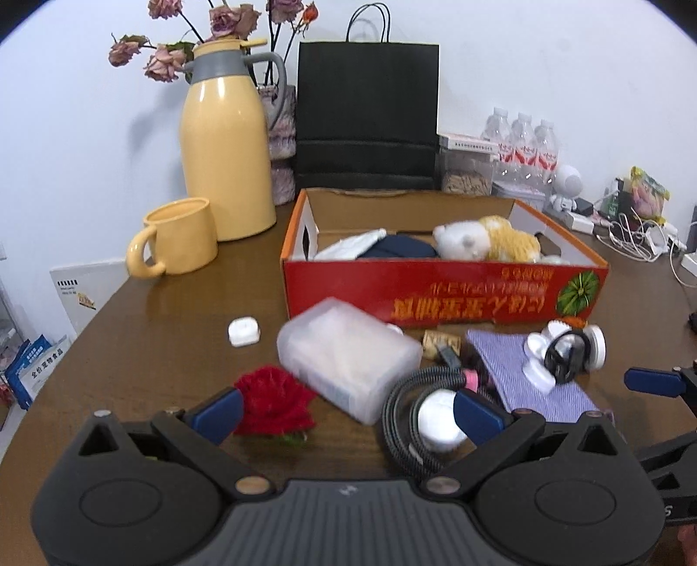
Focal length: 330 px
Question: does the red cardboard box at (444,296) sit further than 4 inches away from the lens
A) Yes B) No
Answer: A) Yes

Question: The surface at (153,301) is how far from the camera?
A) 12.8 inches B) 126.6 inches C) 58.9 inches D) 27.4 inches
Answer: A) 12.8 inches

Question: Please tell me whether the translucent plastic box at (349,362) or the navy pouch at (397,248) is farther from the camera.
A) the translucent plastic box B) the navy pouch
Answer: B) the navy pouch

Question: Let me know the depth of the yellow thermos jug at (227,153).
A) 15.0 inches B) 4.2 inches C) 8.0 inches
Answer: A) 15.0 inches

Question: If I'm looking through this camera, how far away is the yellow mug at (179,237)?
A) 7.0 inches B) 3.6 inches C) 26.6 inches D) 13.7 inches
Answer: D) 13.7 inches

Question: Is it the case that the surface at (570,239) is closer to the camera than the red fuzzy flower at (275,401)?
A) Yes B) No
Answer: B) No

